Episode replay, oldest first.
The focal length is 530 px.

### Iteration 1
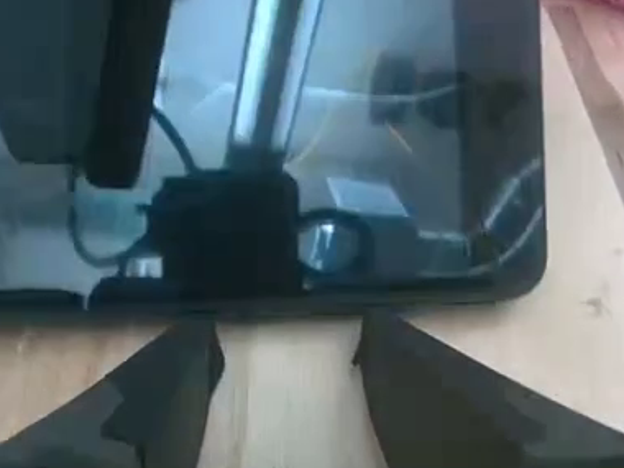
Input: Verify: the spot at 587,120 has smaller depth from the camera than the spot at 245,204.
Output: No.
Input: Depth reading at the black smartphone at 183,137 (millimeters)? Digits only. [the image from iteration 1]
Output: 102
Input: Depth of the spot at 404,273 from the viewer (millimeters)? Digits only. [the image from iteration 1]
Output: 112

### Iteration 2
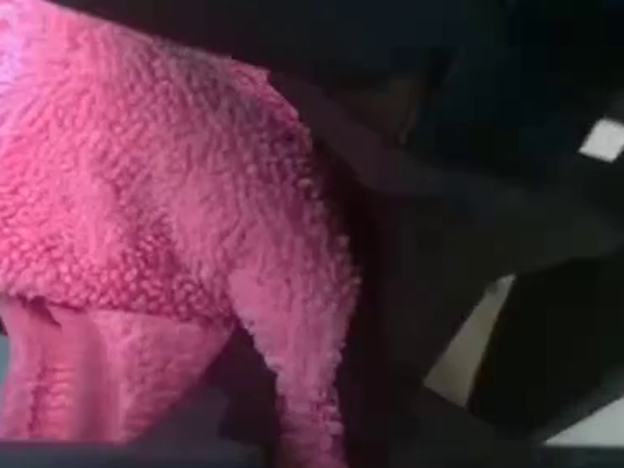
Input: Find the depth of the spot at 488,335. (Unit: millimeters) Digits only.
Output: 132

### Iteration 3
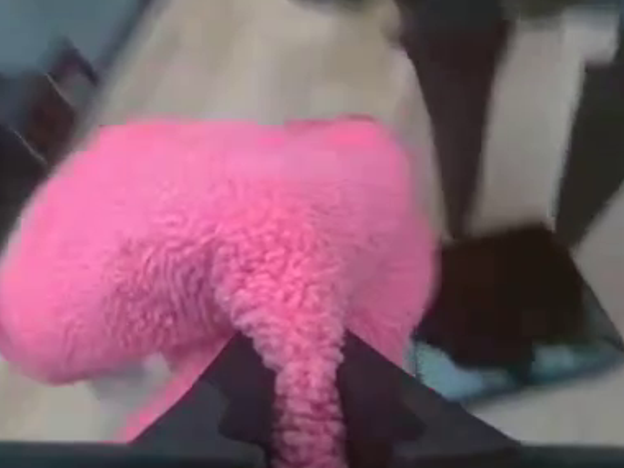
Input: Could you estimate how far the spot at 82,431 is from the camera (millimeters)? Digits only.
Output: 215
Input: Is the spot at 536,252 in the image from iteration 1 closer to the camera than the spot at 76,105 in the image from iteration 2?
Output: No.
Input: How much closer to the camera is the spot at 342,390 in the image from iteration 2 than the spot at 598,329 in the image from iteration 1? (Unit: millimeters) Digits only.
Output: 52
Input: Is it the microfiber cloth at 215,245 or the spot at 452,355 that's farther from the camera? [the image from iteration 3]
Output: spot at 452,355
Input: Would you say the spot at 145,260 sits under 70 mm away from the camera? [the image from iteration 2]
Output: No.
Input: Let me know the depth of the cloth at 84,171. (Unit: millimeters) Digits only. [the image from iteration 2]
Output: 97
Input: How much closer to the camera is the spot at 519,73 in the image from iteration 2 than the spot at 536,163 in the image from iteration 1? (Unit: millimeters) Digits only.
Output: 50
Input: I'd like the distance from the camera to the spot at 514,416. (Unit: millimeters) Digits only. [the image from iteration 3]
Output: 213
